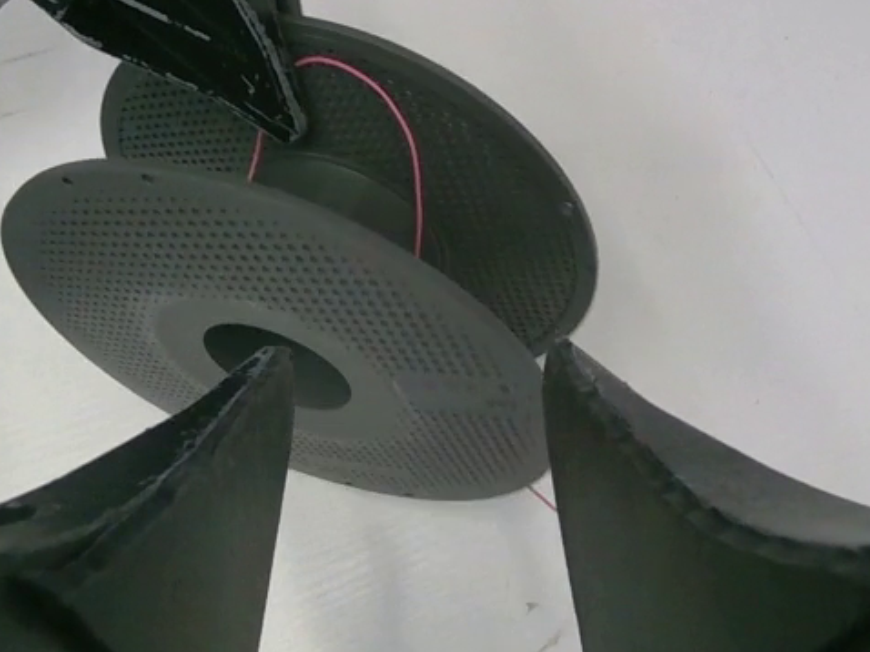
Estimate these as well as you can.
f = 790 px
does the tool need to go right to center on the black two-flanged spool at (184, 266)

No.

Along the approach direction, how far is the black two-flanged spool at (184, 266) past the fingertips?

55 mm.

